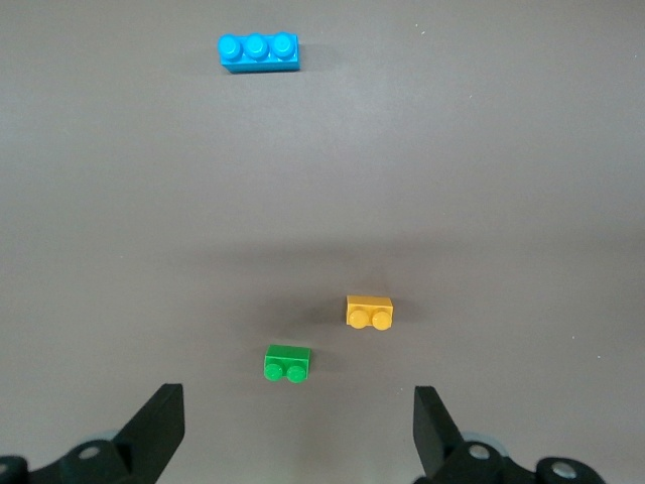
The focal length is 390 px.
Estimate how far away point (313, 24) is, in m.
0.492
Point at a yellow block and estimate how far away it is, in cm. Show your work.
Location: (366, 310)
Edge pixels: (347, 311), (392, 314)
Size in the image = sqrt((392 - 347)^2 + (314 - 311)^2) = 45 px
True size: about 6.1 cm
Distance from the camera = focal length * true size / size in the image = 390 * 6.1 / 45 = 52.9 cm
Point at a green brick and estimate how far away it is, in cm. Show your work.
Location: (287, 362)
Edge pixels: (264, 362), (308, 366)
Size in the image = sqrt((308 - 264)^2 + (366 - 362)^2) = 44 px
True size: about 6.3 cm
Distance from the camera = focal length * true size / size in the image = 390 * 6.3 / 44 = 55.8 cm
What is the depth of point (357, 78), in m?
0.505
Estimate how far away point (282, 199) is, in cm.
53.9
